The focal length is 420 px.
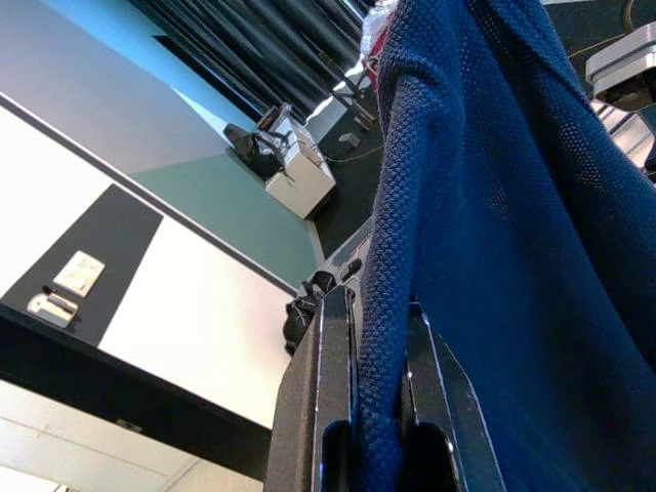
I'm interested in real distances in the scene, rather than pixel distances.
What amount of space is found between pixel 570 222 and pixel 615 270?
0.064ft

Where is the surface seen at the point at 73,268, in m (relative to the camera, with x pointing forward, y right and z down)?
(1.011, -0.630, 0.062)

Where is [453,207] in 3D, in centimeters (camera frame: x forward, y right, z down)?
(10.1, 3.0, -0.9)

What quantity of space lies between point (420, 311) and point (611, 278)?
0.224ft

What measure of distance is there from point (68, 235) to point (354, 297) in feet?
3.97

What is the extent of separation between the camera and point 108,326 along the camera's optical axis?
0.95 meters

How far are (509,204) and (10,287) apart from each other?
1.05 meters

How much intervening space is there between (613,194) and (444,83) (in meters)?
0.06

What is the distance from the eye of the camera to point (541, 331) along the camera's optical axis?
11.7 centimetres

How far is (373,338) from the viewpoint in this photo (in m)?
0.07

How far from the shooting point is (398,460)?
0.07 meters

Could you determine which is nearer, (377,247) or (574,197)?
(377,247)

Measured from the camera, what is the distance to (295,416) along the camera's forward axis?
0.07 metres

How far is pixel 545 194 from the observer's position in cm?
10.8

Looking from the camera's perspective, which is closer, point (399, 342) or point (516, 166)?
point (399, 342)

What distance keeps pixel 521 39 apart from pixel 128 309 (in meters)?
1.10

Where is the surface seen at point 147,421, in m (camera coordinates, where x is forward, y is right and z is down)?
(0.951, -0.423, 0.414)

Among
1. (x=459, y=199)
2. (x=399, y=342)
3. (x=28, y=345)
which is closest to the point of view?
(x=399, y=342)

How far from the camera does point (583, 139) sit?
0.339 ft

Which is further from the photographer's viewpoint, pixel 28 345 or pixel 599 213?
pixel 28 345

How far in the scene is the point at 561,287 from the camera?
0.373ft

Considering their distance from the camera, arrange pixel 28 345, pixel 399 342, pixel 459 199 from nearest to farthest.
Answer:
pixel 399 342
pixel 459 199
pixel 28 345

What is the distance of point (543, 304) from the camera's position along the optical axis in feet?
0.38
